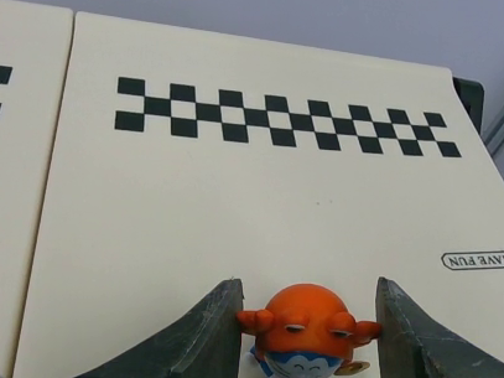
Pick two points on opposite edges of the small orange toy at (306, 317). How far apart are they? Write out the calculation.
Physical span ≈ 2.7 cm
Endpoints: (294, 286), (330, 376)
Span in the image = sqrt((330 - 294)^2 + (376 - 286)^2) = 97 px
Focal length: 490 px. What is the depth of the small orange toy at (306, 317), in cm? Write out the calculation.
Distance = focal length * physical span / span in the image = 490 * 2.7 / 97 = 13.6 cm
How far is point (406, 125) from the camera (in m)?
0.279
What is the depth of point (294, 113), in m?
0.259
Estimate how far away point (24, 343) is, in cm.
15.1
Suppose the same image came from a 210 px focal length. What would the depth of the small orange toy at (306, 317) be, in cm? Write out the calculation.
Distance = focal length * physical span / span in the image = 210 * 2.7 / 97 = 5.8 cm
